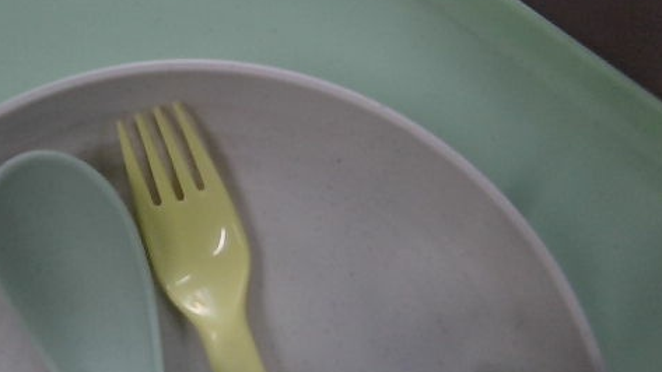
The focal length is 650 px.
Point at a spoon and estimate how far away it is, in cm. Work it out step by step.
Location: (60, 239)
Opposite edges: (27, 329), (144, 257)
Apparent size = sqrt((144 - 27)^2 + (329 - 257)^2) = 137 px
Physical size ≈ 3.7 cm
Depth = focal length * physical size / apparent size = 650 * 3.7 / 137 = 17.6 cm
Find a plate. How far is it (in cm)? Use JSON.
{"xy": [405, 290], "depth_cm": 17.9}
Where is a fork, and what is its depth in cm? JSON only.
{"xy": [188, 218], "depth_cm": 17.6}
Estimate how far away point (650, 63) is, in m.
0.192
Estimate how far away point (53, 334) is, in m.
0.177
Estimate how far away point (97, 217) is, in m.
0.177
